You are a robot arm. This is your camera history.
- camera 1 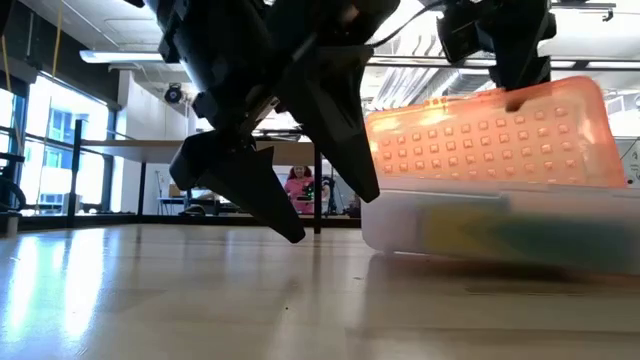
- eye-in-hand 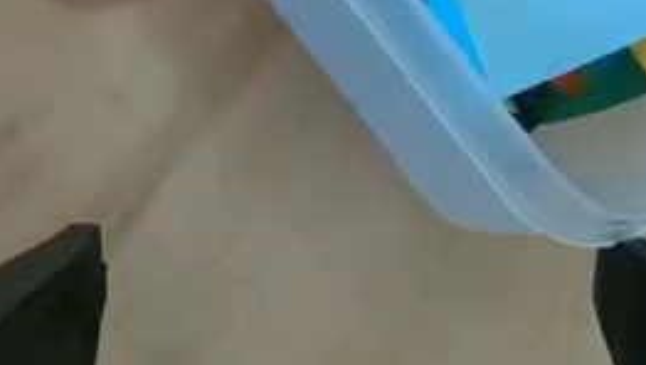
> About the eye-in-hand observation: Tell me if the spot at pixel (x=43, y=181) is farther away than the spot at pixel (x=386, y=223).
no
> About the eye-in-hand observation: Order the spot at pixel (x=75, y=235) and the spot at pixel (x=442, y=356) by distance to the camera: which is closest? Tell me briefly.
The spot at pixel (x=75, y=235) sits closer.
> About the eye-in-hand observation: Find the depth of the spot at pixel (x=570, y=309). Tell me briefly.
0.162 metres from the camera.
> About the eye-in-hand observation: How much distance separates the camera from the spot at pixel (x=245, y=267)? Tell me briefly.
Its depth is about 0.137 metres.
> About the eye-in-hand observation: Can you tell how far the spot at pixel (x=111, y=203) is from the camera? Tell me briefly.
Roughly 0.129 metres from the viewpoint.
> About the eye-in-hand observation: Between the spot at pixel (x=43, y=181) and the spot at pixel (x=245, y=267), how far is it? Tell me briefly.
Approximately 0.036 metres.
